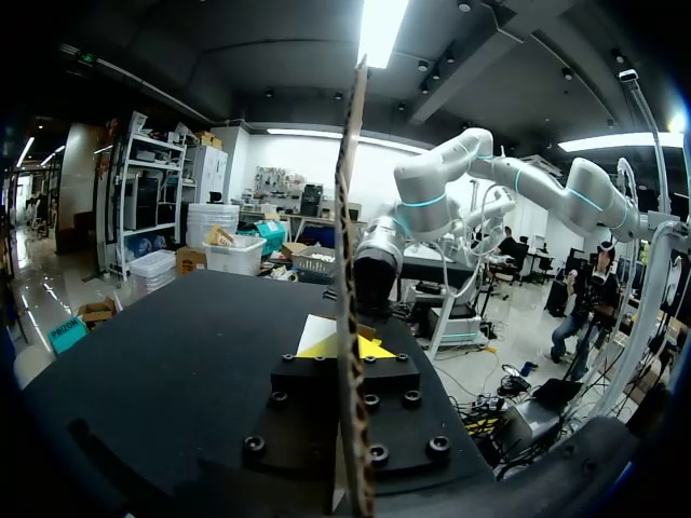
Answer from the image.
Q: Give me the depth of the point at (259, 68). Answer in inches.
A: 109.4 inches
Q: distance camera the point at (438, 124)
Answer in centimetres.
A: 411.4 centimetres
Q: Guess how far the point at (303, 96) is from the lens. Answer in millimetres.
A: 4004 millimetres
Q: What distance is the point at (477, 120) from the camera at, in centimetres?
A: 356.0 centimetres
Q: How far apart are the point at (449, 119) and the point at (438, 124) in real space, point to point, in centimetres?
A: 28.6 centimetres
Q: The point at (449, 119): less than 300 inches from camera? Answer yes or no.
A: Yes
